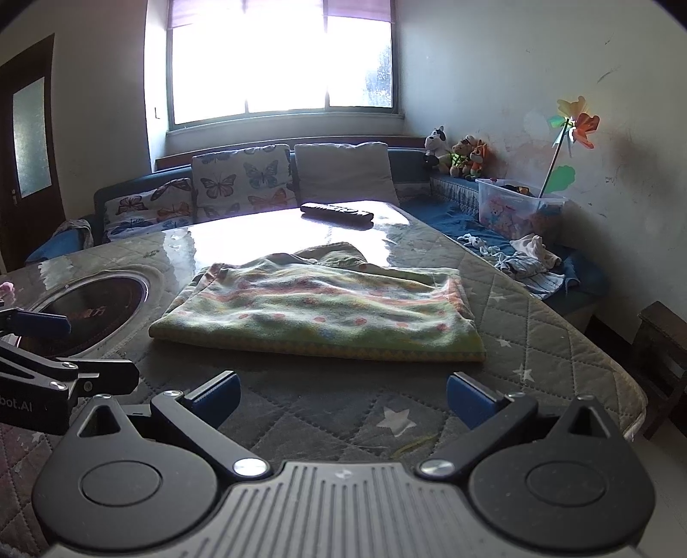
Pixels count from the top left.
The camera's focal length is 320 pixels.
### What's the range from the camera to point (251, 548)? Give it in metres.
0.034

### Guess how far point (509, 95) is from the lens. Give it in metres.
1.371

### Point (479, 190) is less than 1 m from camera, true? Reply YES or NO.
NO

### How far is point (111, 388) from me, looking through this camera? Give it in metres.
0.124

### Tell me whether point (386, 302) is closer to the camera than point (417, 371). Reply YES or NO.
NO

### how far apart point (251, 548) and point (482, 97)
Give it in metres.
2.208

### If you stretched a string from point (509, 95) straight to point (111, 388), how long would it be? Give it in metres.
2.030

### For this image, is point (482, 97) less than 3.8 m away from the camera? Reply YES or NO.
YES

